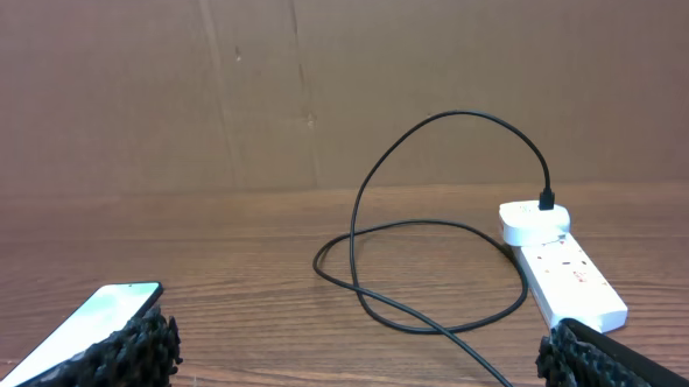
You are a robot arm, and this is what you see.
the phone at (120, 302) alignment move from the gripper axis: Left by 26.6 centimetres, down by 19.6 centimetres.
